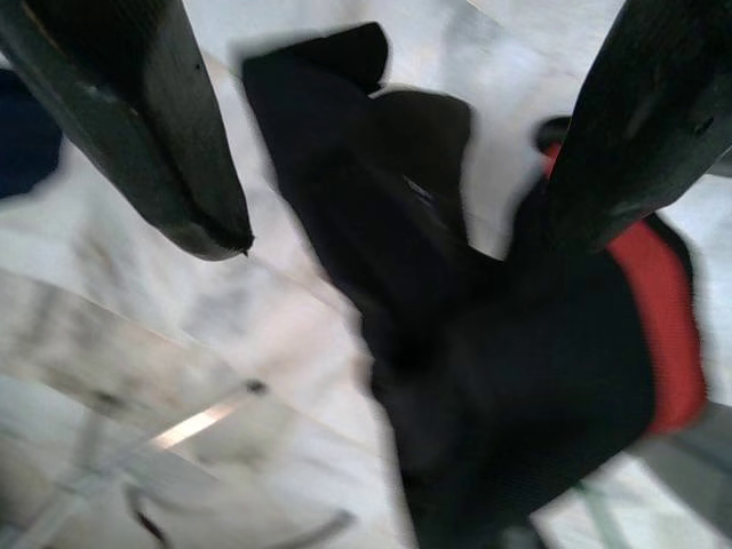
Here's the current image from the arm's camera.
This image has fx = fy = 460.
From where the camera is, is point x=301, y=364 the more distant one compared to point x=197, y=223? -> yes
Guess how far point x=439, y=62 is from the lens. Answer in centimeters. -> Maybe 76.1 centimeters.
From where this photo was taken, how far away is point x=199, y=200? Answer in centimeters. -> About 7.3 centimeters from the camera.
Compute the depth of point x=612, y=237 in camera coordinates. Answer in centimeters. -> The camera is 8.6 centimeters from point x=612, y=237.
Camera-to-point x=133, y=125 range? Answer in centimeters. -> 5.8 centimeters from the camera.
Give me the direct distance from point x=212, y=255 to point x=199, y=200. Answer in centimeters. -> Around 2.1 centimeters, point to point.
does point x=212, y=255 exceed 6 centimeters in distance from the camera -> yes
